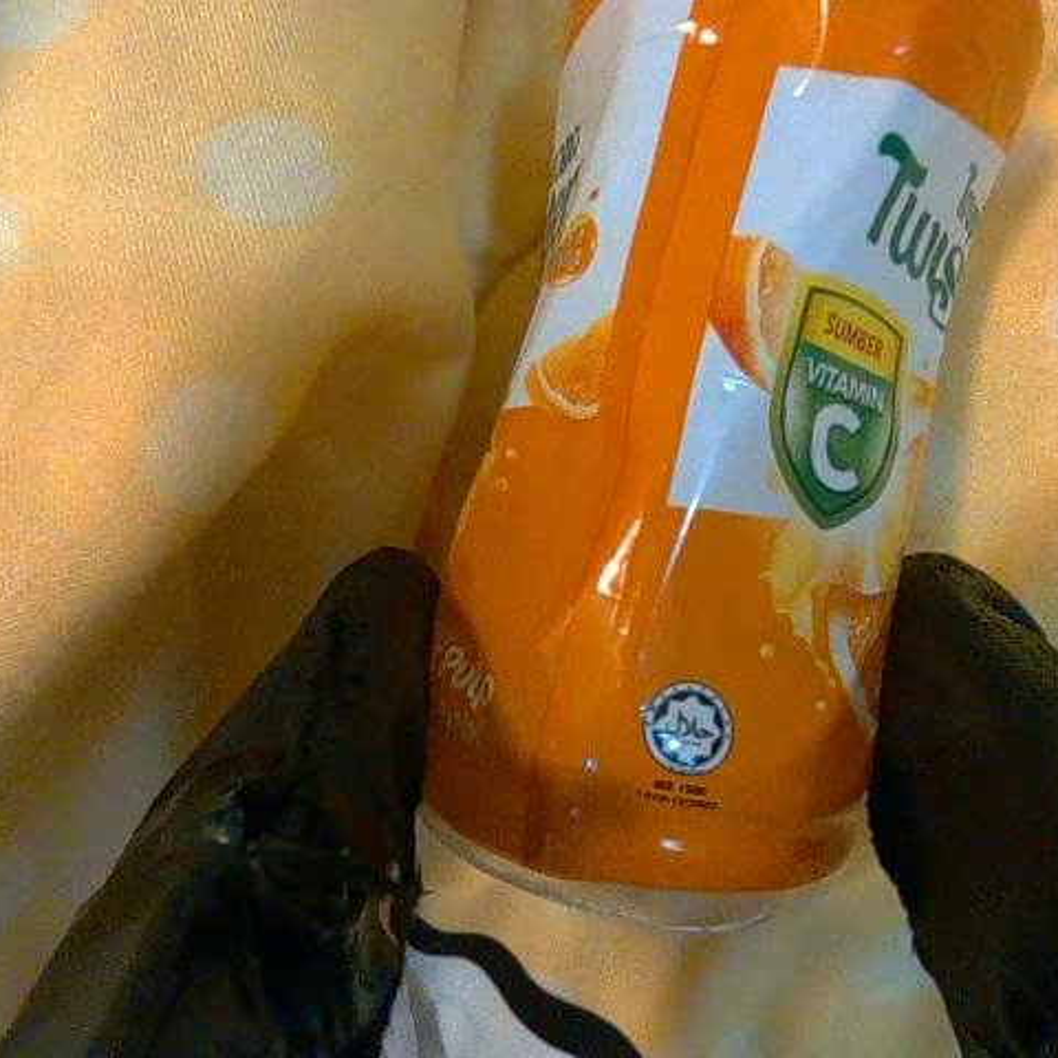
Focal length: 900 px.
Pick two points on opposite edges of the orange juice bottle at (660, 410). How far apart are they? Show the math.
Real size ≈ 3.9 cm
Opposite edges: (515, 376), (920, 473)
Apparent size = sqrt((920 - 515)^2 + (473 - 376)^2) = 416 px
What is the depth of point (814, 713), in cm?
7.7
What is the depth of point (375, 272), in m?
0.09
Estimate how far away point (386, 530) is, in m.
0.11
